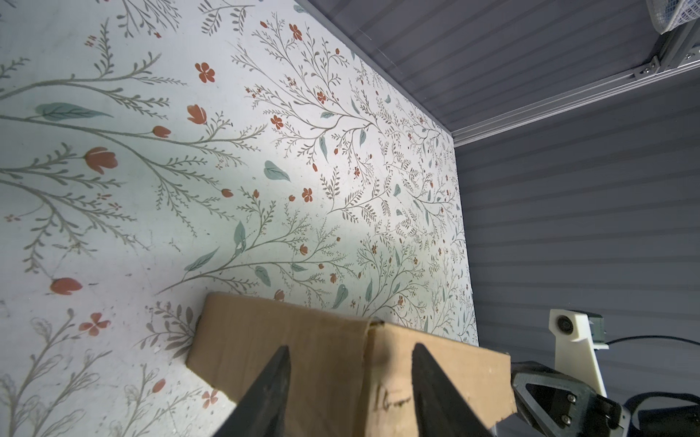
Looking at the image, how far left or right of the fingertips is the box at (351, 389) in mm? Use a full sentence. Answer: The side-to-side move that centers the gripper on the box is 1 mm to the right.
